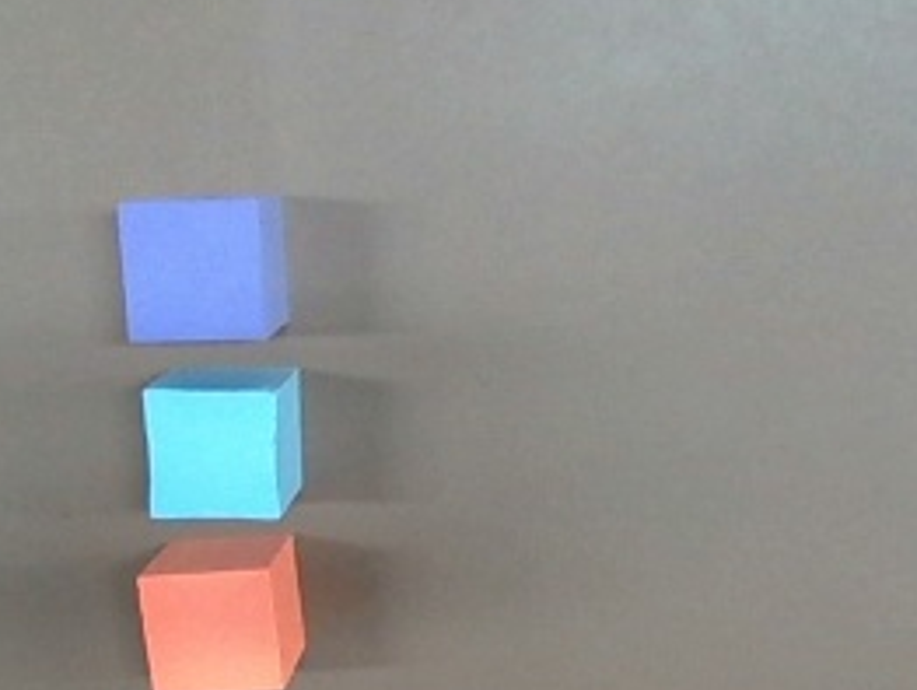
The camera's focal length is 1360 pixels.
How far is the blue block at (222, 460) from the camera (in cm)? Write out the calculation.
Real size ≈ 6.5 cm
Edges: (222, 373), (222, 516)
Apparent size = 516 - 373 = 143 px
Distance = focal length · real size / apparent size = 1360 · 6.5 / 143 = 61.8 cm
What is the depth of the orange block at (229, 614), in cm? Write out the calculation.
Real size ≈ 7.2 cm
Edges: (144, 622), (301, 609)
Apparent size = √((301 - 144)² + (622 - 609)²) = 158 px
Distance = focal length · real size / apparent size = 1360 · 7.2 / 158 = 62.0 cm
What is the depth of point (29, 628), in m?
0.69
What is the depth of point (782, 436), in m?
0.65
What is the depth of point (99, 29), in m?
0.60
